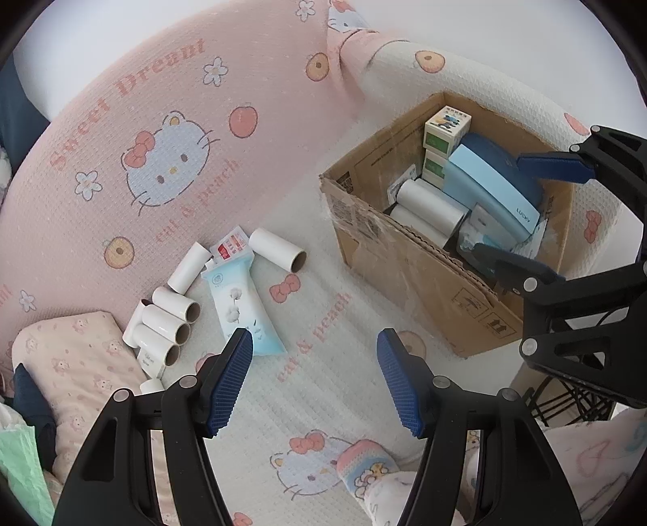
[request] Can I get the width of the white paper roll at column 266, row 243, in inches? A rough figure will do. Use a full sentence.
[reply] A gripper closing on the white paper roll at column 266, row 243 needs an opening of about 2 in.
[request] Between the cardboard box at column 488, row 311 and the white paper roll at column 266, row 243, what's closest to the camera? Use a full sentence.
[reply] Comparing the cardboard box at column 488, row 311 and the white paper roll at column 266, row 243, the smaller distance from the camera belongs to the cardboard box.
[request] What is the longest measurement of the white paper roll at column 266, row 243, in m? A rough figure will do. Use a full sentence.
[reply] The longest visible dimension of the white paper roll at column 266, row 243 is 0.11 m.
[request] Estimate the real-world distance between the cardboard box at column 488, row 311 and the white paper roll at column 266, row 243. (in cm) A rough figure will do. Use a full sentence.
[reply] From the cardboard box at column 488, row 311 to the white paper roll at column 266, row 243 it is 36 cm.
